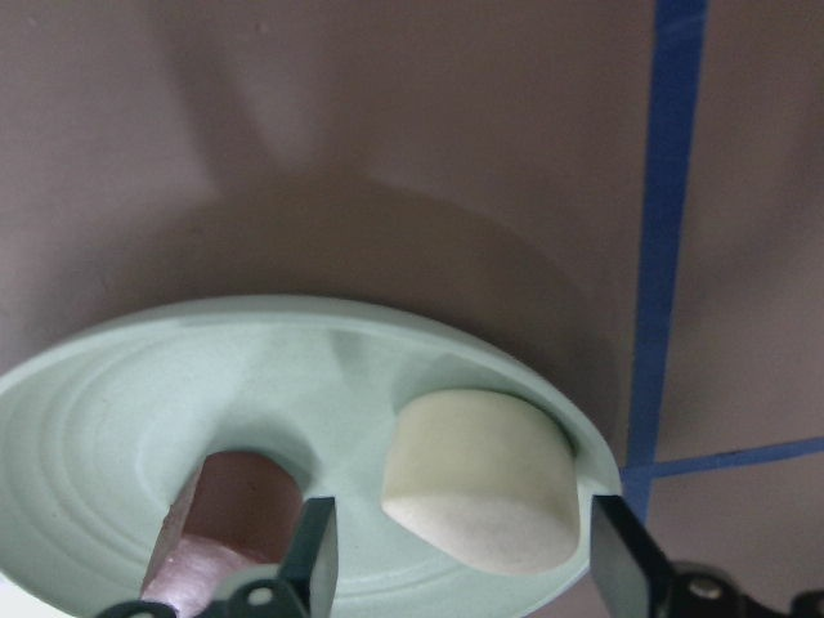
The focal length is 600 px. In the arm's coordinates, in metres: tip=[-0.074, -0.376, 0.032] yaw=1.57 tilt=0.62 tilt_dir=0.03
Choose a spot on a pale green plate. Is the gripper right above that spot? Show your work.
Pale green plate: at (301, 380)
Spot straight below the gripper: (461, 524)
Offset right in the image ≈ -0.043 m
Offset up in the image ≈ 0.023 m
Image right, in the arm's axes = (cos(yaw), sin(yaw)) = (cos(1.57), sin(1.57)) = (0.001, 1.000)
Image up, in the arm's axes = (-sin(yaw), cos(yaw)) = (-1.000, 0.001)
Move = offset right × image right + offset up × image up = -0.043 × (0.001, 1.000) + 0.023 × (-1.000, 0.001) = (-0.023, -0.043) m
New position = tip + move = (-0.074, -0.376) + (-0.023, -0.043) = (-0.097, -0.419) m
Length of the move = √((-0.023)² + (-0.043)²) = 0.049 m
Lined up (within 0.02 m)? 0.049 ≥ 0.02, so no
